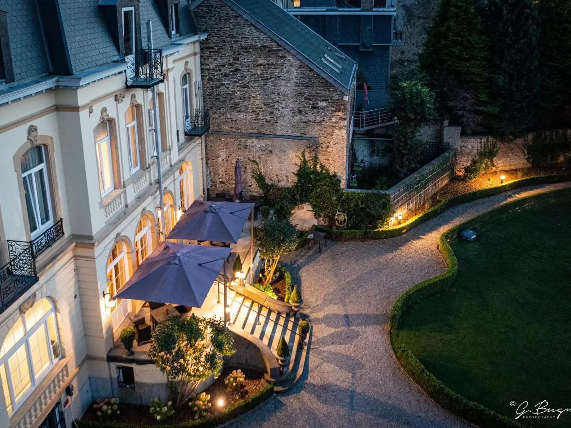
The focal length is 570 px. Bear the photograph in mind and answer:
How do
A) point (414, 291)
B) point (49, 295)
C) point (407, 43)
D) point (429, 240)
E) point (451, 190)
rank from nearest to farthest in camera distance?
point (49, 295), point (414, 291), point (429, 240), point (451, 190), point (407, 43)

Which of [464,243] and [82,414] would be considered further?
[464,243]

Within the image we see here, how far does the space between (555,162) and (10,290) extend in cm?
3478

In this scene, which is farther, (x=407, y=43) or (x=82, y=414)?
(x=407, y=43)

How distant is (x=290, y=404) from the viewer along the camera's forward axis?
58.3 ft

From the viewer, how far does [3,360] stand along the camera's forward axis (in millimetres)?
13238

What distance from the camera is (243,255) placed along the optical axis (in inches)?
920

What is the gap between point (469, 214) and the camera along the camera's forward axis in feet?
101

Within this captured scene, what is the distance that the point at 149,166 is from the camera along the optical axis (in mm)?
19727

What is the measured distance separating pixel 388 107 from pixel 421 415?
20852 millimetres

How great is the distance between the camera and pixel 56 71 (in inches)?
553

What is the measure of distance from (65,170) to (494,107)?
27.6 m

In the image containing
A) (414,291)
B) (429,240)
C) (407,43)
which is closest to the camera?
(414,291)

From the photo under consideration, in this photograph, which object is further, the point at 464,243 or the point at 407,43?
the point at 407,43

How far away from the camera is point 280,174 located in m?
28.1

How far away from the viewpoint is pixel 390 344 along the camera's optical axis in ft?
66.9

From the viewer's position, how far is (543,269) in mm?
26491

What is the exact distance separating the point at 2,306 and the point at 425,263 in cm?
1848

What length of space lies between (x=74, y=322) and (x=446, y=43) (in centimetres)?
2753

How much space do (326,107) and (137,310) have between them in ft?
41.9

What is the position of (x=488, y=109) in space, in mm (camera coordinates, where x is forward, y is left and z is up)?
(34815, -12209, 6292)

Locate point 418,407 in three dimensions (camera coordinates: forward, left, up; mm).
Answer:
(17706, -4091, -5947)

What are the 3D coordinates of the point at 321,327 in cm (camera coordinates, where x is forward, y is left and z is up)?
(2138, -134, -422)
